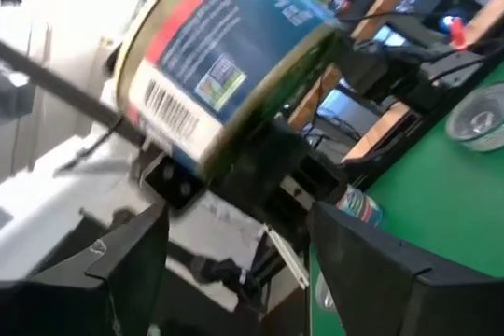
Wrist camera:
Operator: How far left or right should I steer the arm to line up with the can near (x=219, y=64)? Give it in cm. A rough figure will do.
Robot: Left by 1 centimeter.
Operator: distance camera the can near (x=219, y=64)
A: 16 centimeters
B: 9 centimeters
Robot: B
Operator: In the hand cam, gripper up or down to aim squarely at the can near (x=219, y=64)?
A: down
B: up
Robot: B
